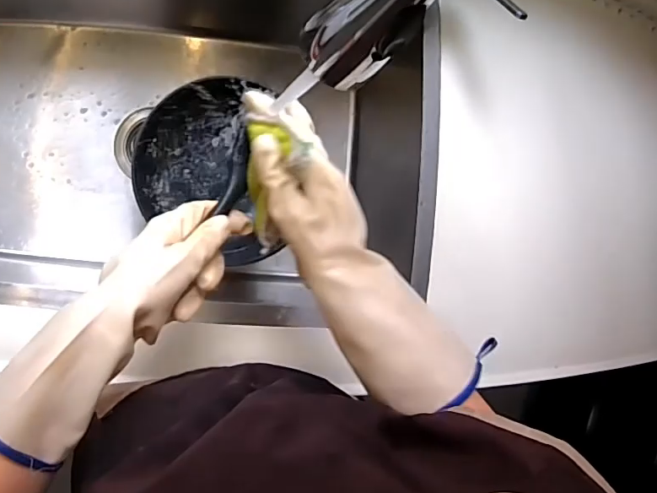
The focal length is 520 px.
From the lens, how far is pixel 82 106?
655 millimetres

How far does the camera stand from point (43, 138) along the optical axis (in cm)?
65.5

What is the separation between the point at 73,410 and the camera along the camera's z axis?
33.9 centimetres

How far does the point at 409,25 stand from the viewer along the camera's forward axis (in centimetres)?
24.6

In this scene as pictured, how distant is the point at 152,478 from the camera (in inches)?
10.72

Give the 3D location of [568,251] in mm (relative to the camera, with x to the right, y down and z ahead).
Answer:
(350, 14, 697)

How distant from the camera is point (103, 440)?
0.39m

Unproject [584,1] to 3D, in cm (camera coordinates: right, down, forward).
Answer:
(42.2, -35.7, 67.9)

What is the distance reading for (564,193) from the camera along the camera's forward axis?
2.279ft

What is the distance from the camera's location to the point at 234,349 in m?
0.50

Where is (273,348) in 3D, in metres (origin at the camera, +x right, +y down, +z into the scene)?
(-0.052, 0.101, 0.507)

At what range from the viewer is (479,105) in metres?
0.63
